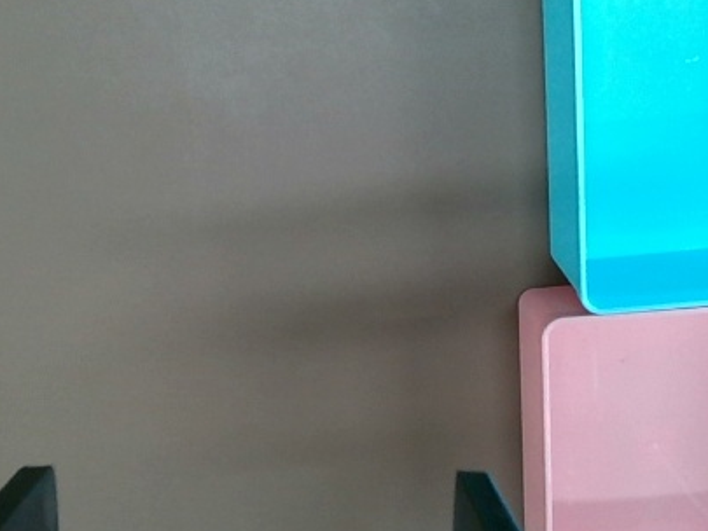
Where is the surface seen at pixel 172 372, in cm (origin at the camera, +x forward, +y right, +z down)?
(58.2, -15.9, 9.3)

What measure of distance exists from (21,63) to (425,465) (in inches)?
18.73

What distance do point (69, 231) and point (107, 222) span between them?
0.034 meters

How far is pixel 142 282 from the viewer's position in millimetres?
558

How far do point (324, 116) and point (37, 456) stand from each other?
1.305 feet

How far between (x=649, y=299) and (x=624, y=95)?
16.3 centimetres

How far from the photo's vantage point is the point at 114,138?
526mm

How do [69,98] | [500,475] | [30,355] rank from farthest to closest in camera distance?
[500,475] → [30,355] → [69,98]

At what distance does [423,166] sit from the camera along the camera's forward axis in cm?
54.0

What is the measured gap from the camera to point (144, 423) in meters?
0.592

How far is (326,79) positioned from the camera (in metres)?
0.520

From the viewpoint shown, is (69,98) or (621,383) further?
(621,383)

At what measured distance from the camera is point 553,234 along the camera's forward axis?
546 mm

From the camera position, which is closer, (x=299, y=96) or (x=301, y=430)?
(x=299, y=96)

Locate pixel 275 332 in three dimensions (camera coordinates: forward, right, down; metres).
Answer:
(0.571, -0.067, 0.057)

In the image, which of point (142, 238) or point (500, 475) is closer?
point (142, 238)

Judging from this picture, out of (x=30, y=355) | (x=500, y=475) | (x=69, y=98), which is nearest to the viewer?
(x=69, y=98)

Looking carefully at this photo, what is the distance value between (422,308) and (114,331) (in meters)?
0.263

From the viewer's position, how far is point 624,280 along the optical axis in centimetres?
52.3

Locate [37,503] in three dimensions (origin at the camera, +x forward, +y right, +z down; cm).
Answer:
(13.7, -6.5, 4.9)

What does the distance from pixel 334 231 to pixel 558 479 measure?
0.982ft

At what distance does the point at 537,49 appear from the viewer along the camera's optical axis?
521 mm

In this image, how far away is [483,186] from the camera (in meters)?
0.547
